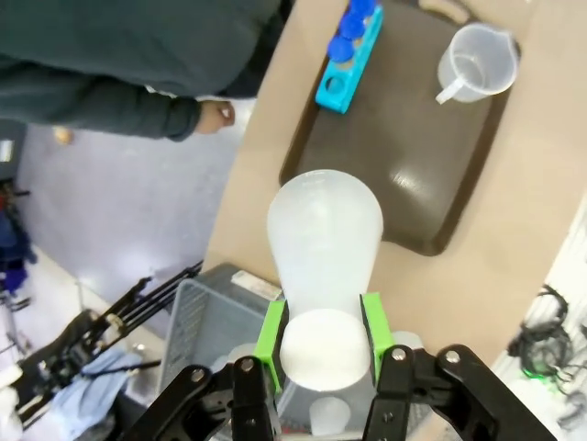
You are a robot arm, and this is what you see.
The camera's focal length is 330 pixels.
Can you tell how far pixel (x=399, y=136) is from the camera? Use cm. roughly 48.9 cm
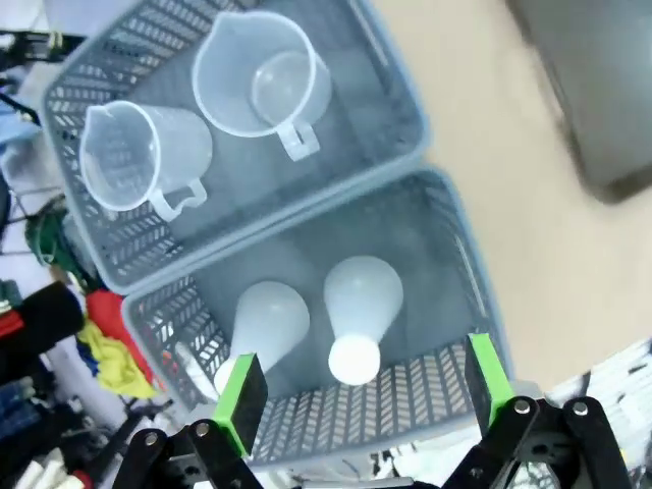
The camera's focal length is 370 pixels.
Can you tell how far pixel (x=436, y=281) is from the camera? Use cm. roughly 38.5 cm
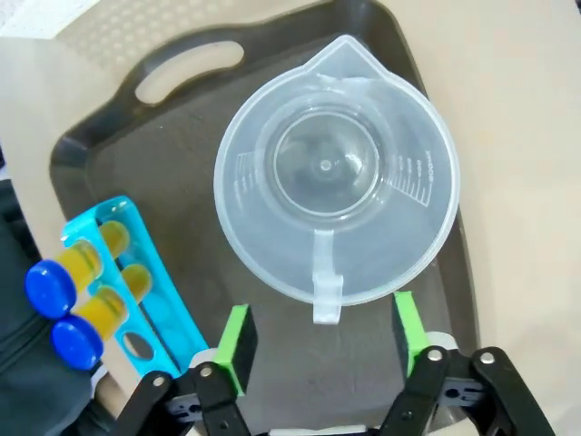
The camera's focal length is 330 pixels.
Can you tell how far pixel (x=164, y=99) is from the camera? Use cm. roughly 22.2 cm
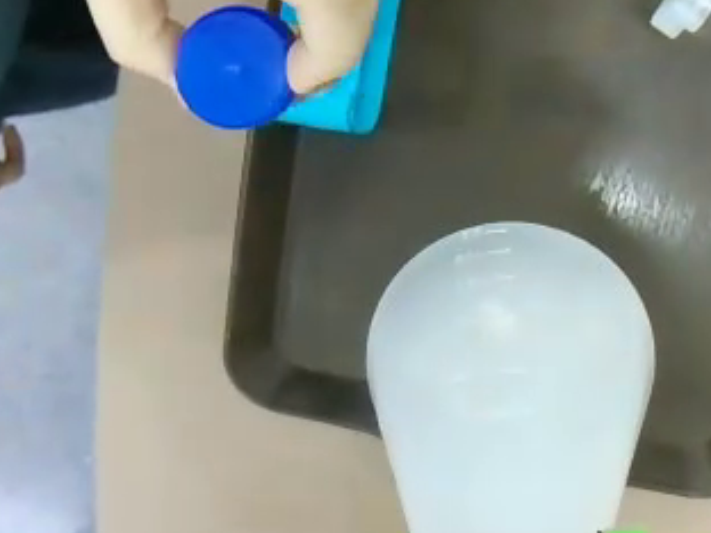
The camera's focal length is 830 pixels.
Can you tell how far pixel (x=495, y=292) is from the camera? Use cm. roughly 20.0 cm
